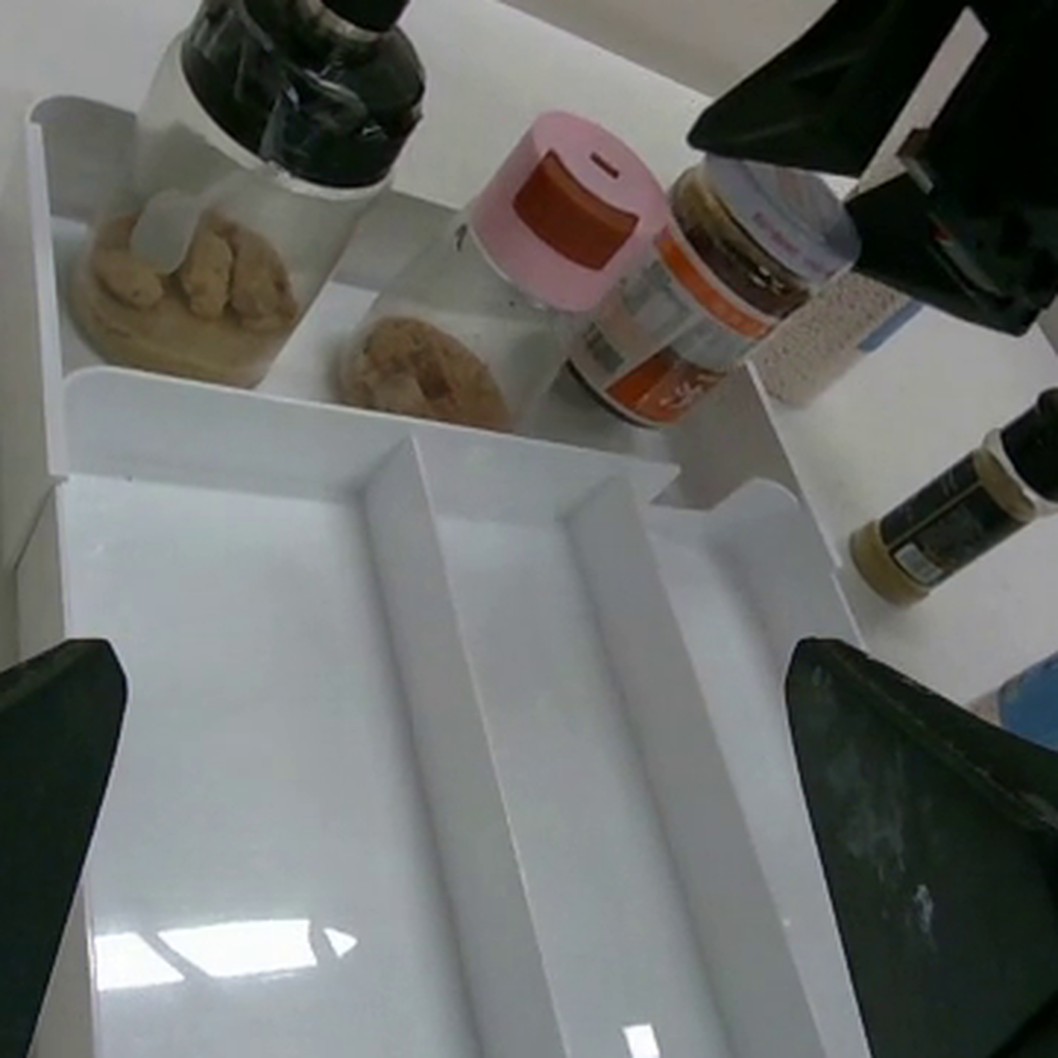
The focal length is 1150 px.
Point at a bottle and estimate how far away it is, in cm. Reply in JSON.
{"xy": [1056, 449], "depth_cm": 42.1}
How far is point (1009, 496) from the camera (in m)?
0.437
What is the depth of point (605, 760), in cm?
34.3
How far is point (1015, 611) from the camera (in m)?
0.537
